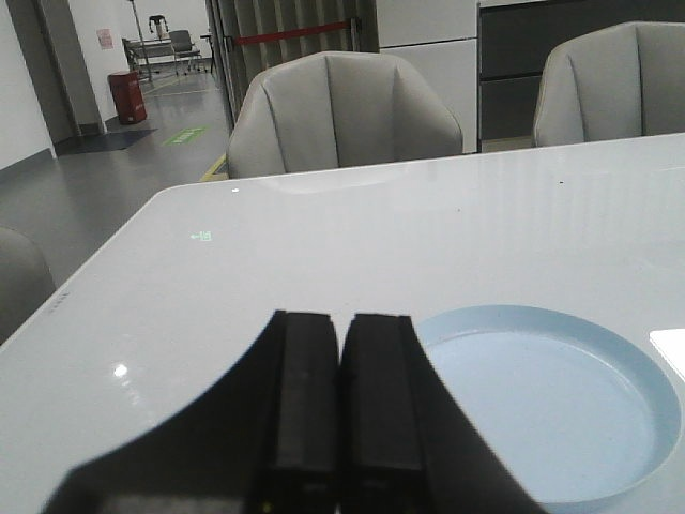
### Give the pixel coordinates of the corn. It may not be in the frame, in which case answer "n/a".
n/a

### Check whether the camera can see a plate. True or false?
True

